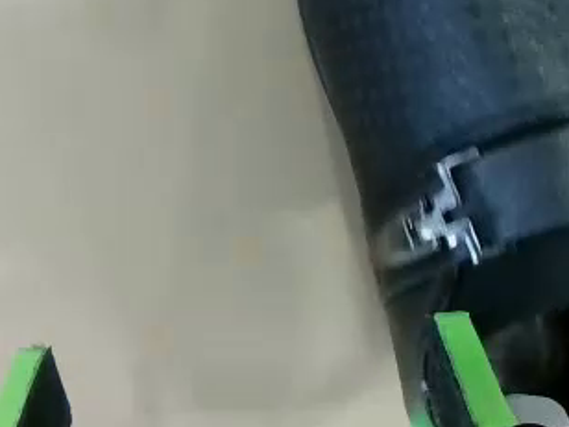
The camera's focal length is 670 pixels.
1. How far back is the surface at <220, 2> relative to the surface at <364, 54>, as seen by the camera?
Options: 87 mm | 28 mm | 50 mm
28 mm
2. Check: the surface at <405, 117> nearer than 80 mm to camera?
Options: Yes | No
No
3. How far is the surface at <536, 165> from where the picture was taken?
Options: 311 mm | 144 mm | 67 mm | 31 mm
144 mm
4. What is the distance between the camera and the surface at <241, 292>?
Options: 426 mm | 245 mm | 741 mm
245 mm
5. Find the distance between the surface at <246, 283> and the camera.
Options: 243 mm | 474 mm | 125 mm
243 mm
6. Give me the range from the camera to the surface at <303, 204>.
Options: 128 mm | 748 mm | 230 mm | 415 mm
230 mm
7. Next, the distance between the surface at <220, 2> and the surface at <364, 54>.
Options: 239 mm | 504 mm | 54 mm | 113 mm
54 mm
